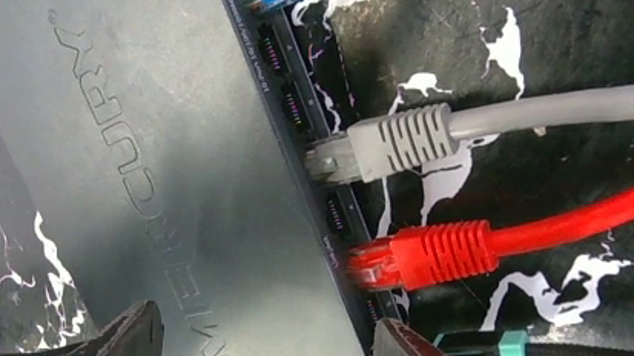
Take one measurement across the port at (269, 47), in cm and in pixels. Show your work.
True span ≈ 1.2 cm
Endpoints: (261, 25), (279, 76)
Span in the image = √((279 − 261)² + (76 − 25)²) = 54 px
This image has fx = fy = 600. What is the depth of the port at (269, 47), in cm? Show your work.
Depth = focal length × true span / span in the image = 600 × 1.2 / 54 = 13.3 cm
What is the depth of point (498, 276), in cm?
15.0
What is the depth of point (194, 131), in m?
0.150
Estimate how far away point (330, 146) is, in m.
0.142
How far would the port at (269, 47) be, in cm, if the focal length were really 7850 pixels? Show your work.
Depth = focal length × true span / span in the image = 7850 × 1.2 / 54 = 174.4 cm
